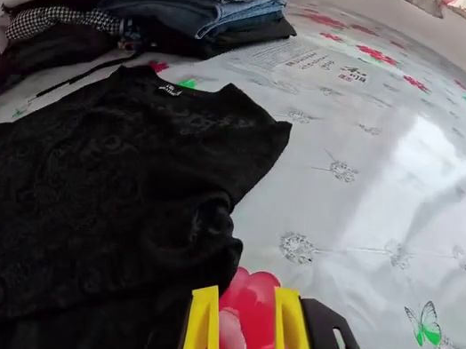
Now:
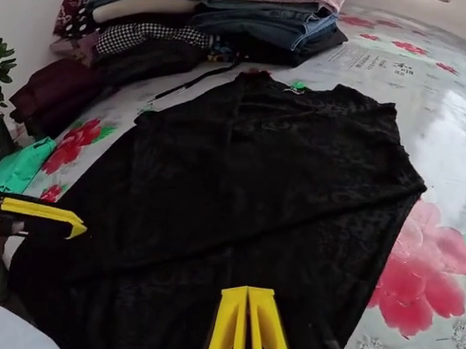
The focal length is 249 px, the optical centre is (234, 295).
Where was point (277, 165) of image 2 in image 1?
[73, 213]
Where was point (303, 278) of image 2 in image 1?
out of view
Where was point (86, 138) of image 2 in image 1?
out of view
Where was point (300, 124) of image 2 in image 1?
[140, 143]
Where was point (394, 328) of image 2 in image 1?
out of view
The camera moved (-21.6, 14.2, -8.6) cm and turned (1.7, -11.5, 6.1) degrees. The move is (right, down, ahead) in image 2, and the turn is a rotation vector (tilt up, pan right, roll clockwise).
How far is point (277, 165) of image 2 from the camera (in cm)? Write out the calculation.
Same point in image 1: (73, 213)
Lens distortion: too large to triangulate
Estimated depth ≈ 37.2 cm
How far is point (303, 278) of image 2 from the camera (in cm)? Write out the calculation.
Same point in image 1: out of view, so can't triangulate
Estimated depth ≈ 29.9 cm
